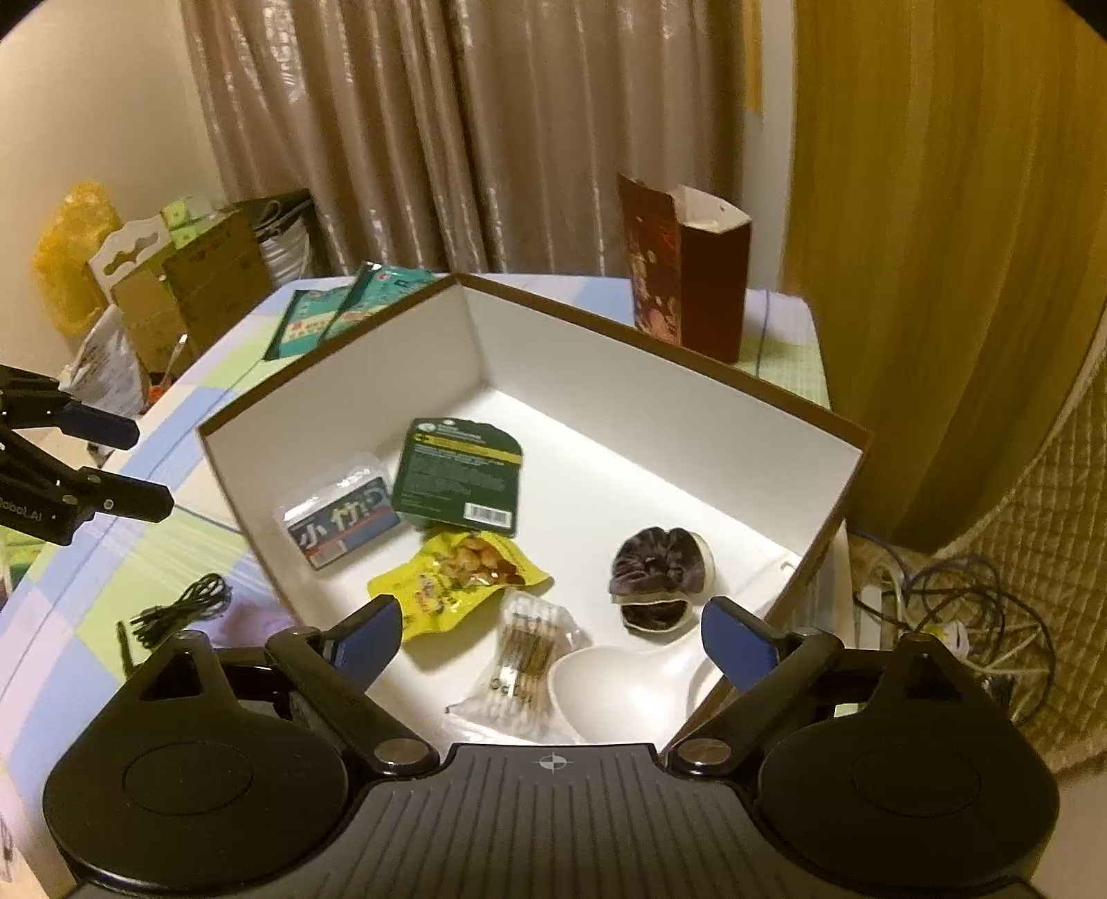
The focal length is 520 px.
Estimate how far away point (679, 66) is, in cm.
92.6
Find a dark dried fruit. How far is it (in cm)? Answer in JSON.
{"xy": [658, 568], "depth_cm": 27.8}
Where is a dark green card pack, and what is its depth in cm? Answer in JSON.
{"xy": [457, 478], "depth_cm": 36.4}
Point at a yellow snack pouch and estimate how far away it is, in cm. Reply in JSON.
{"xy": [457, 575], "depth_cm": 31.2}
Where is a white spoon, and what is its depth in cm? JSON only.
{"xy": [616, 685], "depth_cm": 26.7}
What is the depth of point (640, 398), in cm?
33.4
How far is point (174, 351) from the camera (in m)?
1.05
